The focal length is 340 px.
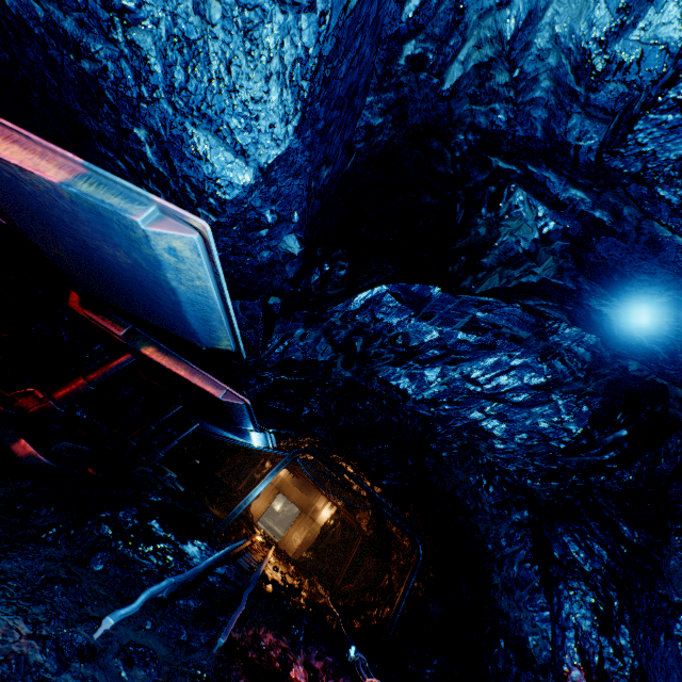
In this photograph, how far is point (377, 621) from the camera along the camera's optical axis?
10.5 meters

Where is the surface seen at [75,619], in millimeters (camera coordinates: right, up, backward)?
(-1943, -2037, -2492)

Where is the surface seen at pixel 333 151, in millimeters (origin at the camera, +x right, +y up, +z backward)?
(-56, 1331, -2400)

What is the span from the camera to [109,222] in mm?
2068

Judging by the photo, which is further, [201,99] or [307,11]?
[201,99]

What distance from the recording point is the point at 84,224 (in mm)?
2236

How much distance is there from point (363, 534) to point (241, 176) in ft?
57.1

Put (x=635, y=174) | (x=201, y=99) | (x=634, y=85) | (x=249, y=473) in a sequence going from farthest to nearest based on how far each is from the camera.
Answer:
1. (x=249, y=473)
2. (x=635, y=174)
3. (x=634, y=85)
4. (x=201, y=99)

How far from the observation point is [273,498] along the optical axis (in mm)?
21828

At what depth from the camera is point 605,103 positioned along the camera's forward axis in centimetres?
202

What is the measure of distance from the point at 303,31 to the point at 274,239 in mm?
1264

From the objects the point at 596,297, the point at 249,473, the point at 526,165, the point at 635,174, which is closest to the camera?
the point at 635,174

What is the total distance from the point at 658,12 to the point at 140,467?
28.2 feet

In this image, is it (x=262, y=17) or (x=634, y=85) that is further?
(x=634, y=85)

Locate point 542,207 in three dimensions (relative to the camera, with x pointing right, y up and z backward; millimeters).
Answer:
(1742, 1154, -2941)

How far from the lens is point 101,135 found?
1.93 metres

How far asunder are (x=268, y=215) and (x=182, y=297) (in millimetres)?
953

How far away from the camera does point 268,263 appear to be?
109 inches

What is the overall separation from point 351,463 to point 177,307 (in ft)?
26.2

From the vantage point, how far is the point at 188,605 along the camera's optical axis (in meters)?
4.20

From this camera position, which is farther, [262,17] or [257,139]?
[257,139]

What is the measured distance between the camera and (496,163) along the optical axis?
294 centimetres

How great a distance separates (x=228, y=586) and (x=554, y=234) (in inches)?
271
